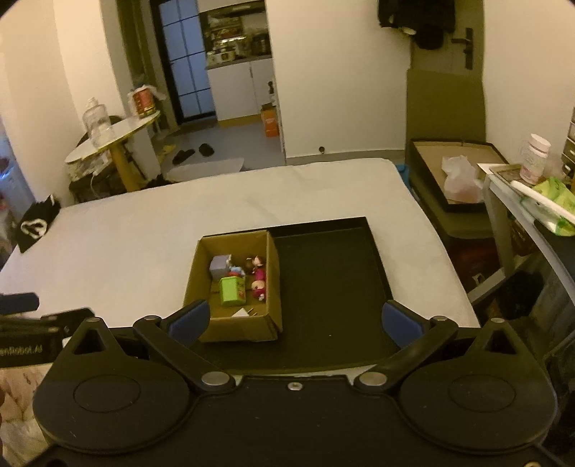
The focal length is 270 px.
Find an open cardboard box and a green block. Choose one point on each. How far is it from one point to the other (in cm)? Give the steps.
Open cardboard box: pixel (273, 284), depth ≈ 47.5 cm
Green block: pixel (231, 291), depth ≈ 48.9 cm
Gap in the image plane ≈ 8.2 cm
Depth gap = 48.9 − 47.5 = 1.4 cm
Total distance = √(gap in the image plane² + depth gap²) = √(8.2² + 1.4²) = 8.3 cm
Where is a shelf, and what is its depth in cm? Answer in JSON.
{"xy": [516, 207], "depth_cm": 32.8}
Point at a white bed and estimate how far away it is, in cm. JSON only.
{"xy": [125, 234], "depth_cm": 75.6}
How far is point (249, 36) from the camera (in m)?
2.41
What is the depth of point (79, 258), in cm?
68.8
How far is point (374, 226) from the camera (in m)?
0.65
